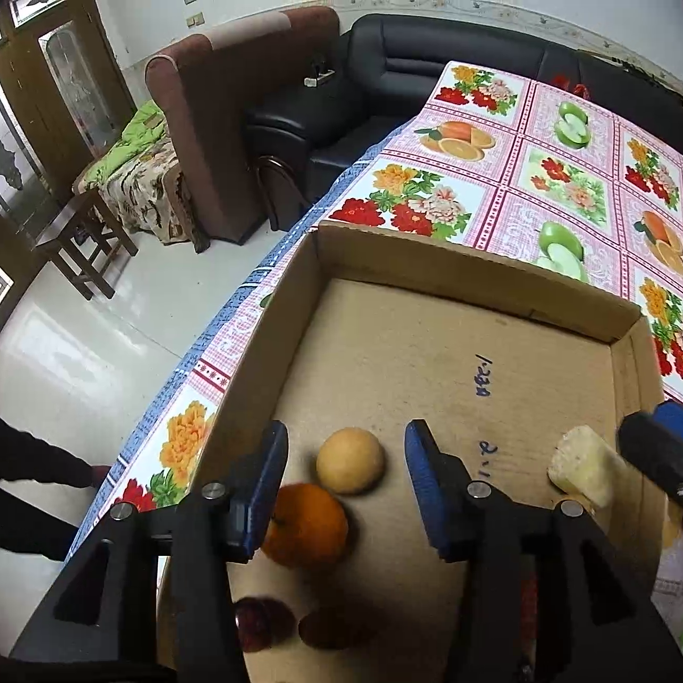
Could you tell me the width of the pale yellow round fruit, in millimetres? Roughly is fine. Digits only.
29

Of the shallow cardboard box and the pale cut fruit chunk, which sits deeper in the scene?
shallow cardboard box

